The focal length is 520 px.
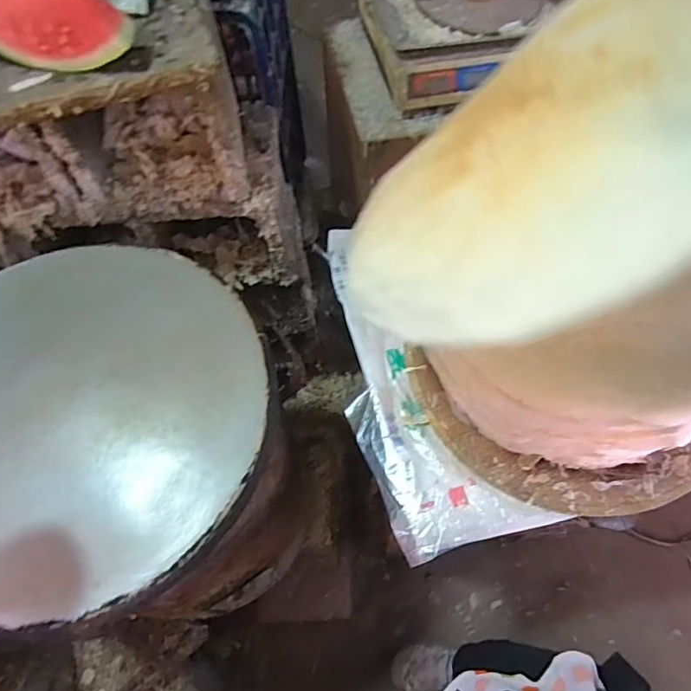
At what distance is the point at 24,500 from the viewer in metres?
0.48

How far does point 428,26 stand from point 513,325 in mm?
808

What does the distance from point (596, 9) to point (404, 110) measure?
1.915 ft

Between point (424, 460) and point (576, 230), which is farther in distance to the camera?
point (424, 460)

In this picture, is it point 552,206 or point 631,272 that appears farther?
point 552,206

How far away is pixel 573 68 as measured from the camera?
1.348ft

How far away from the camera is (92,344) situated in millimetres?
554

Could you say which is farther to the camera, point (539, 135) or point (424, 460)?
point (424, 460)

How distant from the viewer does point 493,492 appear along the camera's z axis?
1.980 feet

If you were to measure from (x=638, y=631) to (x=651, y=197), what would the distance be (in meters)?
1.19

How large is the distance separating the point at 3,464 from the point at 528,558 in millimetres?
1050

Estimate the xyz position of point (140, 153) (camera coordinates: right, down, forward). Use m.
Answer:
(-0.253, -0.236, 0.694)

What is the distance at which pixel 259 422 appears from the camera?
1.662 feet

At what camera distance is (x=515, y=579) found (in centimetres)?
112.7

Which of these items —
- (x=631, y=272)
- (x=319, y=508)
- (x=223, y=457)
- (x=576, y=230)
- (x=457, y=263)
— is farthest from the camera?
(x=319, y=508)

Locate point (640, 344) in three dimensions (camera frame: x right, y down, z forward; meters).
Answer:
(0.324, -0.001, 0.556)

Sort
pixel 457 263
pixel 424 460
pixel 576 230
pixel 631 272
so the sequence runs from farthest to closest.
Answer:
pixel 424 460, pixel 457 263, pixel 576 230, pixel 631 272

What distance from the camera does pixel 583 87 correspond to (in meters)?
0.39

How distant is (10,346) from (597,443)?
2.014 feet

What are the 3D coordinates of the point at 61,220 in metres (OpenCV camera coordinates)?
(-0.356, -0.155, 0.706)

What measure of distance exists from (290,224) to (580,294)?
663mm

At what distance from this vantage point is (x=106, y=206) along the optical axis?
69.7 centimetres

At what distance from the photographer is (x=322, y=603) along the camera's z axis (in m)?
0.97
